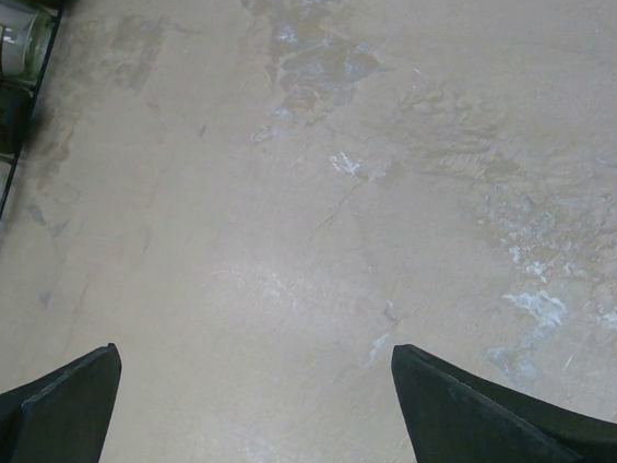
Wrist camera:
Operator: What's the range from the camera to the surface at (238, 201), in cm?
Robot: 39.0
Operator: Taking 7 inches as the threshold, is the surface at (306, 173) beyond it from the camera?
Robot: yes
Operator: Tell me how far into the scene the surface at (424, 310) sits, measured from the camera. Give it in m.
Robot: 0.319
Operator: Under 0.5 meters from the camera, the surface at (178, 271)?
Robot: yes
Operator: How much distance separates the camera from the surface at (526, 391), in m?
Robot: 0.290
